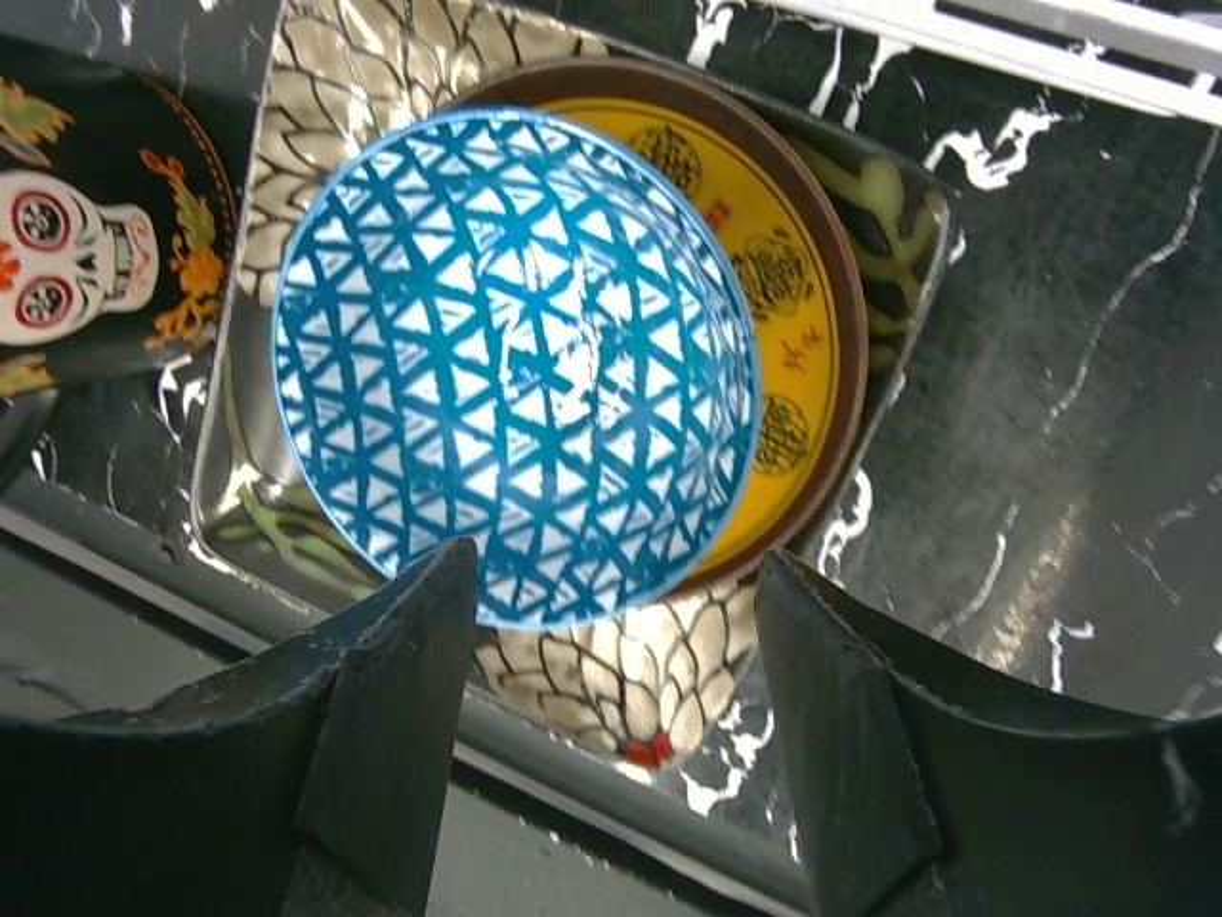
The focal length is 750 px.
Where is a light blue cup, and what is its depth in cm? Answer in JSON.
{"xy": [516, 358], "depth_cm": 20.3}
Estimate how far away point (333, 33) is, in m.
0.202
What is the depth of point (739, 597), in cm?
22.2
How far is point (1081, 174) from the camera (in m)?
0.189
